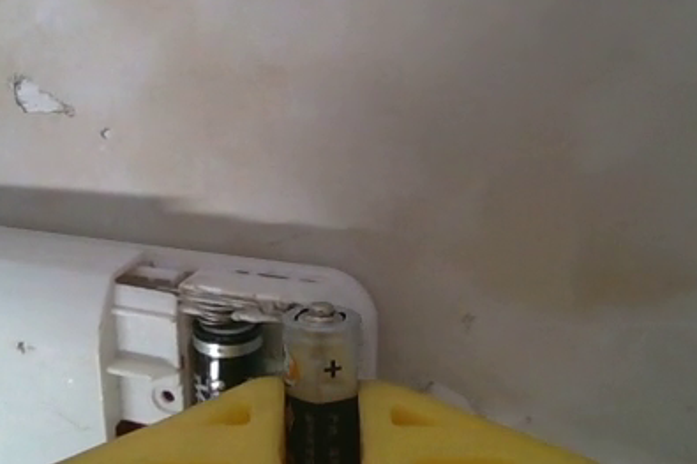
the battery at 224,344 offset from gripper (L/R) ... 0.013 m left
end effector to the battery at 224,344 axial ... 0.007 m
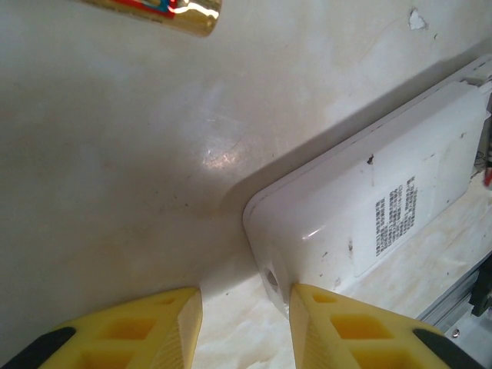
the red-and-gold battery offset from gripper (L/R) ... 0.009 m left
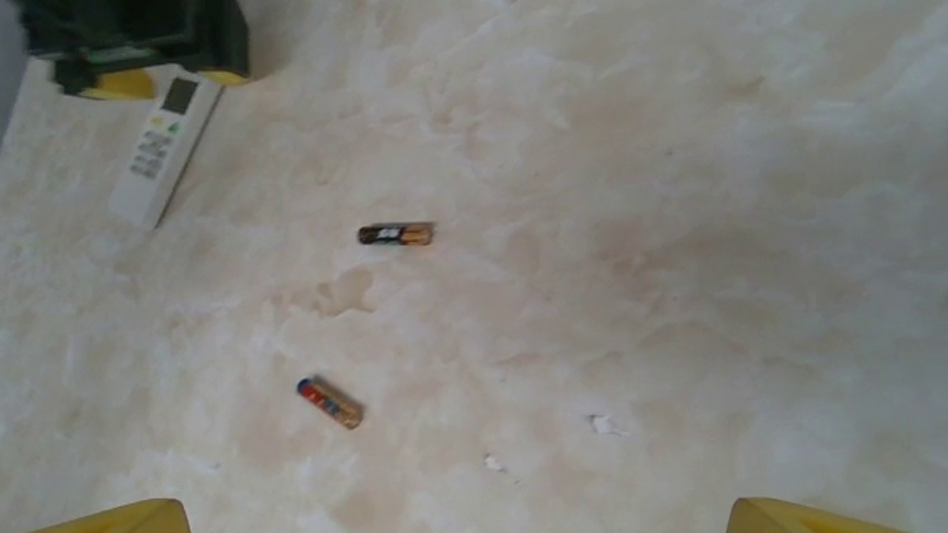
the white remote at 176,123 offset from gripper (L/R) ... 0.202 m left
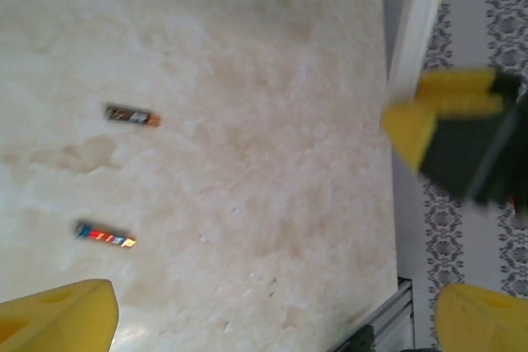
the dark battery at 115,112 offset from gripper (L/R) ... 0.124 m left
